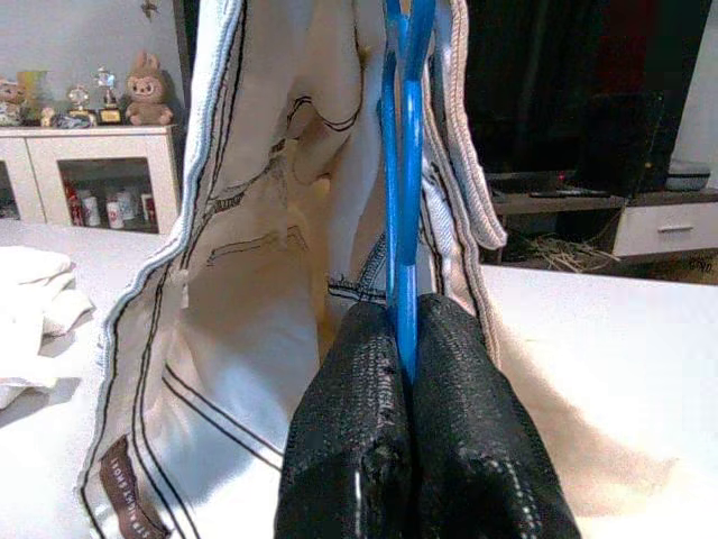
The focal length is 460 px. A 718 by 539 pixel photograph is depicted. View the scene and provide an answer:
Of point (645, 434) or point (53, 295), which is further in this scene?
point (53, 295)

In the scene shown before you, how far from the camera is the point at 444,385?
6.6 cm

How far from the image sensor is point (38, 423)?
0.37 meters

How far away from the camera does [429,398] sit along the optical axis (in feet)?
0.22

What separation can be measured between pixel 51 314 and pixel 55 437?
0.728 ft

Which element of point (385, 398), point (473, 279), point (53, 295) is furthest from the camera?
point (53, 295)

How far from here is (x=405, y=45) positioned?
0.09 m

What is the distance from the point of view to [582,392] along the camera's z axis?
0.41 metres

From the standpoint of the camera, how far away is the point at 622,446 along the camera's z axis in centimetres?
34.3

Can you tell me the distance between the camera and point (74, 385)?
41.8 cm

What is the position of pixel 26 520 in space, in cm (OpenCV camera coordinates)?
(-20.5, 15.9, 28.4)

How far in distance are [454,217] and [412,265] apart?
3.7 cm

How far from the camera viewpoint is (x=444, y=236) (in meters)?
0.12

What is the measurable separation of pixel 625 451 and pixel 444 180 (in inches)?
12.74

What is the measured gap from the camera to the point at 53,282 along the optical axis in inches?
24.96

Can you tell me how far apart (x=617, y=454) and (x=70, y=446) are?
0.41 metres

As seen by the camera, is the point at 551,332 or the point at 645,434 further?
the point at 551,332

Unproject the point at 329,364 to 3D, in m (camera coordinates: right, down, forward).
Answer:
(-0.004, 0.016, 0.073)

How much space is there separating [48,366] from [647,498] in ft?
1.58

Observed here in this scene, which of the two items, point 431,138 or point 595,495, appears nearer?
point 431,138

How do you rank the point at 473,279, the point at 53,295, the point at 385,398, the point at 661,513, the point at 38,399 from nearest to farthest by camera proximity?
1. the point at 385,398
2. the point at 473,279
3. the point at 661,513
4. the point at 38,399
5. the point at 53,295

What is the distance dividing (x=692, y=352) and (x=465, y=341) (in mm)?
538

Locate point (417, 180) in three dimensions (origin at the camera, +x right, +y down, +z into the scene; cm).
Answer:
(1.2, -1.7, 9.1)
